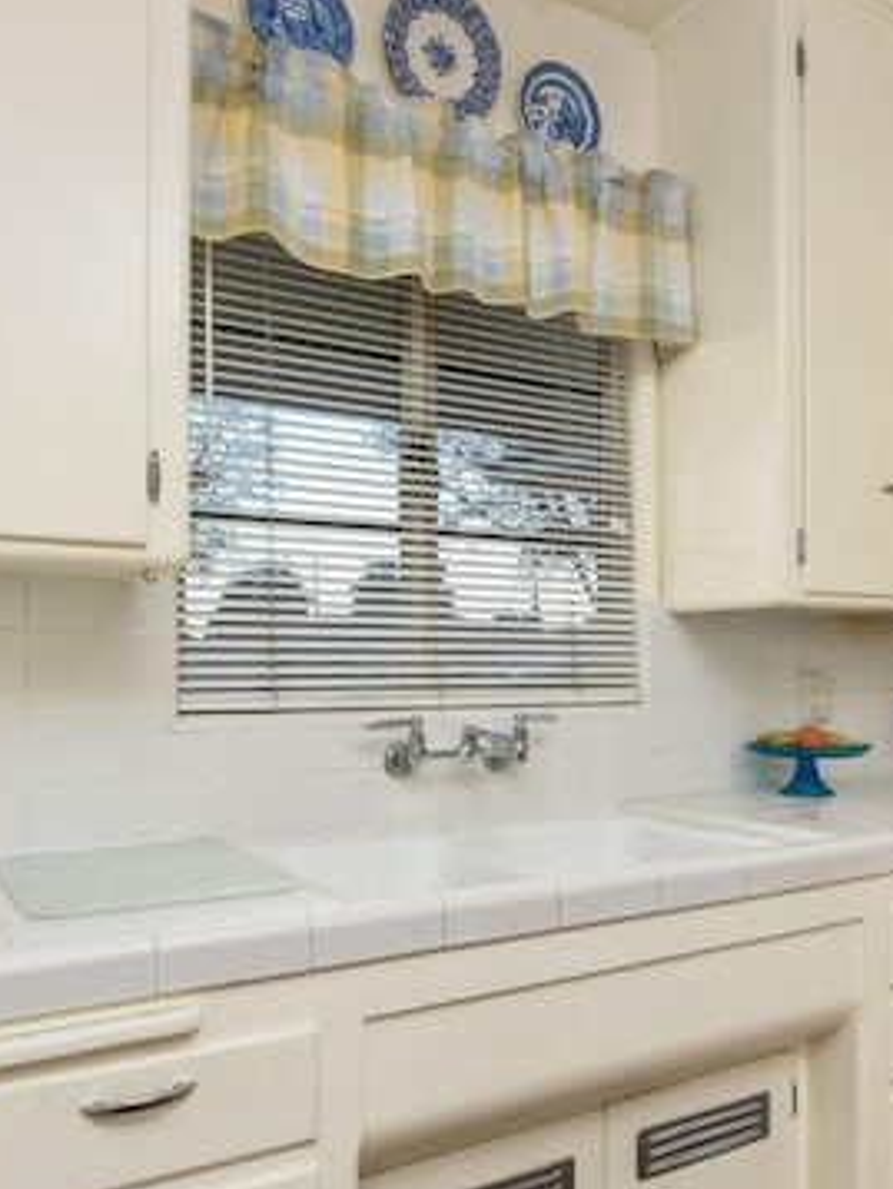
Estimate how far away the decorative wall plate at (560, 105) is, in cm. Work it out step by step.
Edge pixels: (561, 62), (561, 143)
True size ~ 15.9 cm
Size in the image = 143 - 62 = 81 px
Focal length ~ 1050 px
Distance = focal length * true size / size in the image = 1050 * 15.9 / 81 = 206.1 cm
